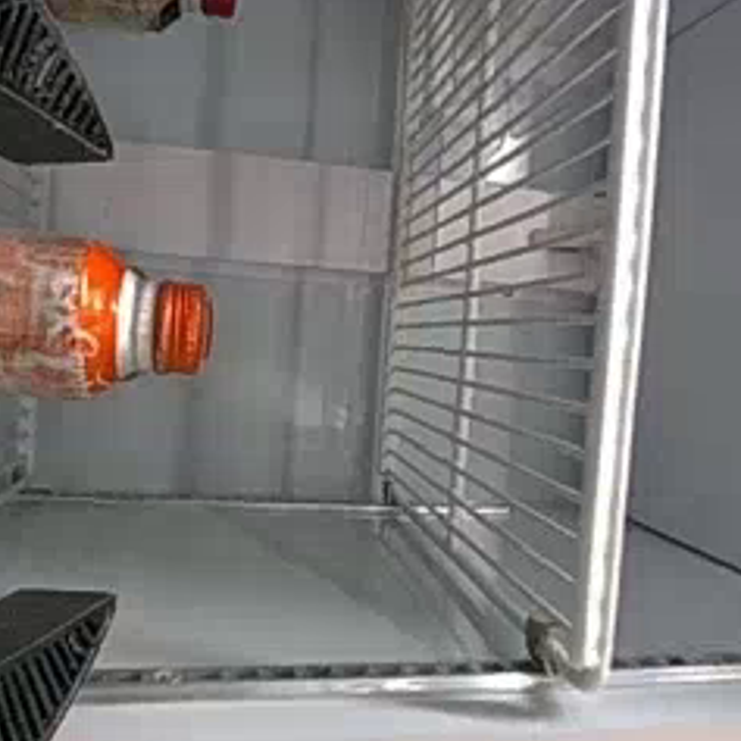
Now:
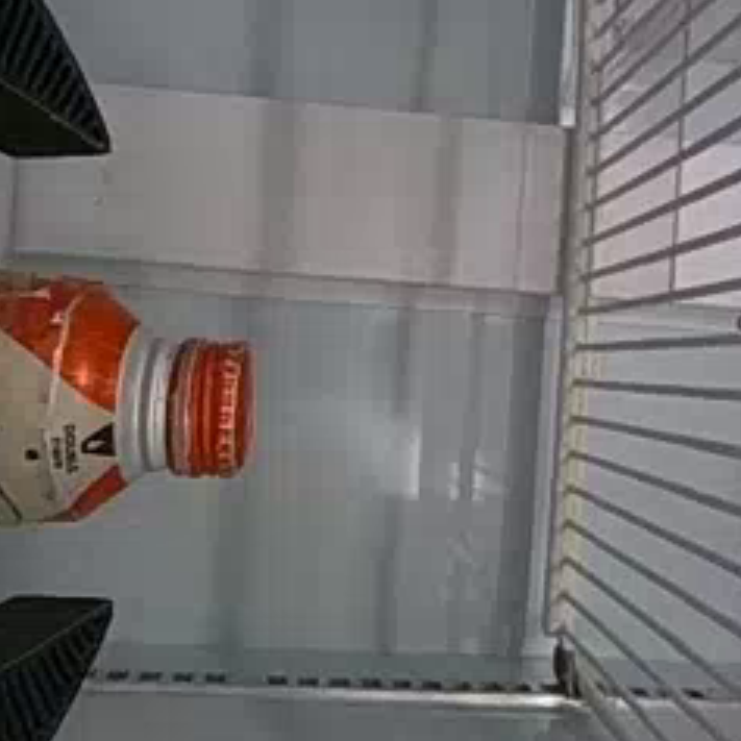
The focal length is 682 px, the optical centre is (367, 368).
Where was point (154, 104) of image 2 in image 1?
[141, 153]
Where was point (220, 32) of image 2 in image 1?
[180, 105]
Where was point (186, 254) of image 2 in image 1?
[161, 246]
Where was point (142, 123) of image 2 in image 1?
[133, 164]
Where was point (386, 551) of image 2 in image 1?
[285, 430]
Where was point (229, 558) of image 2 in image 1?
[188, 434]
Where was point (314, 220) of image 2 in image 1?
[240, 226]
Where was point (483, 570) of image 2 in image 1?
[345, 442]
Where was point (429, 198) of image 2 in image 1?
[311, 214]
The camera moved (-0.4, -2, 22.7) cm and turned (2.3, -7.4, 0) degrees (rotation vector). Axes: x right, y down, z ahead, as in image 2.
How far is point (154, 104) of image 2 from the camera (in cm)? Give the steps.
In image 1: (141, 153)
Lens distortion: small
With the camera's turn undone = (141, 153) rotated by (-2.3, 7.4, 0) degrees = (237, 189)
Disparity in y = 189 - 104 = 85 px
Pixels from centre = 189 - 368 = -179 px
Depth = (focal length × move down - pixels from centre × move ahead) / disparity = (682 × (-2) - (-179) × 22.7) / 85 = (-1364 - (-4063.3)) / 85 = 2699.3 / 85 = 31.8 cm
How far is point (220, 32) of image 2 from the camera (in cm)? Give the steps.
In image 1: (180, 105)
Lens distortion: small
With the camera's turn undone = (180, 105) rotated by (-2.3, 7.4, 0) degrees = (274, 142)
Disparity in y = 142 - 32 = 110 px
Pixels from centre = 142 - 368 = -226 px
Depth = (focal length × move down - pixels from centre × move ahead) / disparity = (682 × (-2) - (-226) × 22.7) / 110 = (-1364 - (-5130.2)) / 110 = 3766.2 / 110 = 34.2 cm
